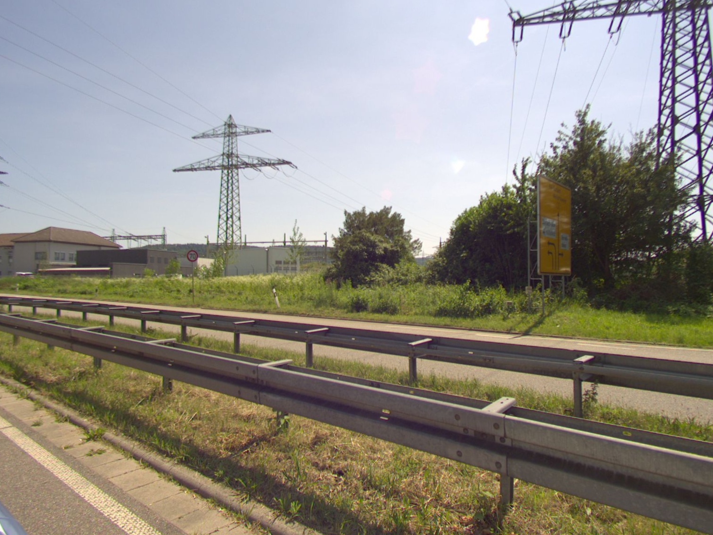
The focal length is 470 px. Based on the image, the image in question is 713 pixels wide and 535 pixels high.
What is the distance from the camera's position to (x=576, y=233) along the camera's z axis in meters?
22.4

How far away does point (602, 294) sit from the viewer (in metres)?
23.0

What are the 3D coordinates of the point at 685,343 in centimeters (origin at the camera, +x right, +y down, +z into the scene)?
(879, 197, 1259)

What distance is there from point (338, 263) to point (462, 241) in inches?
326

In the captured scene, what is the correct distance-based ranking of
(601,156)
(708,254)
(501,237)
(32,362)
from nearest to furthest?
1. (32,362)
2. (708,254)
3. (601,156)
4. (501,237)

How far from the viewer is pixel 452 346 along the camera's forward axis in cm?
1142

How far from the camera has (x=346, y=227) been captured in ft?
119

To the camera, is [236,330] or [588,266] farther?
[588,266]

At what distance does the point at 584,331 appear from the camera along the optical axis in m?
14.3

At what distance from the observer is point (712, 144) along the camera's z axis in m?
25.4

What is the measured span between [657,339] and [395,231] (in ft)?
81.9

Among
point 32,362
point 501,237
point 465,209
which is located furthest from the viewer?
point 465,209

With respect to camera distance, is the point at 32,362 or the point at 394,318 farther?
the point at 394,318

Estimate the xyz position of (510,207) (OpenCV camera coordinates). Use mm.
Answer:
(8336, -3151, 25406)

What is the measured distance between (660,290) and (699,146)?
12.7m

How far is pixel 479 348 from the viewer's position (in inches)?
441

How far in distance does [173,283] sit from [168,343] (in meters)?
33.4

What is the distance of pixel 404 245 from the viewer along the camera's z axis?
32.1 metres

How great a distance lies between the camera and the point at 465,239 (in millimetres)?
27535

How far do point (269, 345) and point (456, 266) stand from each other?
56.9ft

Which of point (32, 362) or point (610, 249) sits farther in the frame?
point (610, 249)

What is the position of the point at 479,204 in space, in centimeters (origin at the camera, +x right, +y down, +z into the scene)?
(667, -335, 2552)

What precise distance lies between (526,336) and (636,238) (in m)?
10.6
